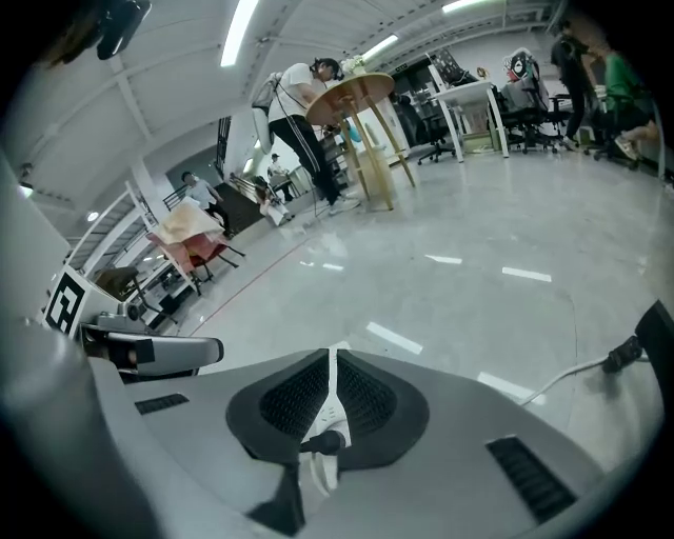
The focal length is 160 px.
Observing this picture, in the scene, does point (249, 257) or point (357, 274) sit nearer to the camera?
point (357, 274)

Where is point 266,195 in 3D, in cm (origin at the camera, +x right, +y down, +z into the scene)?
(-117.9, -129.9, 250.3)

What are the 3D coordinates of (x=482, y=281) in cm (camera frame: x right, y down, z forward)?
(30.6, 2.4, 26.0)

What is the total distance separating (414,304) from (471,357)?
147 mm

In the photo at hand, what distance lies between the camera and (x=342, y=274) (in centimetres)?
52.5

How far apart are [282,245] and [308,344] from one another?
1083 mm

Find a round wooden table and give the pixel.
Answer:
[354, 100]

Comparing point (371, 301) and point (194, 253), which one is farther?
point (194, 253)

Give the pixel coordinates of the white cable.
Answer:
(575,370)

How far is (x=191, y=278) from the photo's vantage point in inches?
73.65

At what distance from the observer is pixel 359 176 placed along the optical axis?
1130 millimetres

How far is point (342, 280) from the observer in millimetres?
497

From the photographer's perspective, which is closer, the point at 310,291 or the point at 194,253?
the point at 310,291

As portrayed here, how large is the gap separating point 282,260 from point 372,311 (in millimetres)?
747

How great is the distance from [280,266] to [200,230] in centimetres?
98.0

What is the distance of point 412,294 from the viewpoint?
0.331m

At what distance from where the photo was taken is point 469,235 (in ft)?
1.263

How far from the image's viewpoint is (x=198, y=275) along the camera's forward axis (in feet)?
6.669

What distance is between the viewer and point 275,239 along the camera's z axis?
1.724 m
